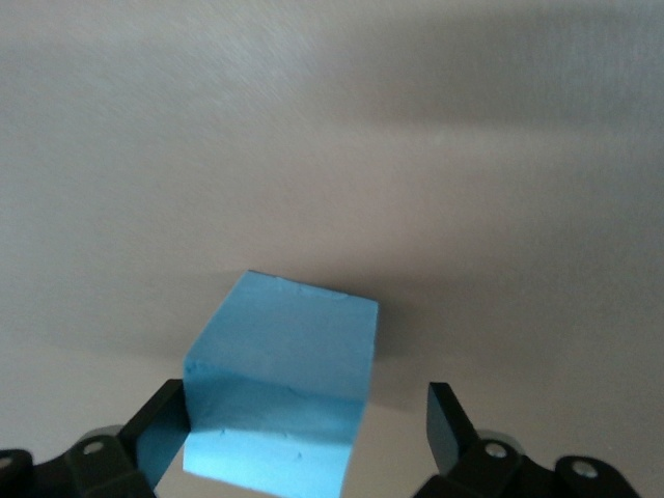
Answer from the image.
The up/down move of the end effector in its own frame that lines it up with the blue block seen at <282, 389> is 0.9 in up.
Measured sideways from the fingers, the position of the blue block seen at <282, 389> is 0.2 in left.
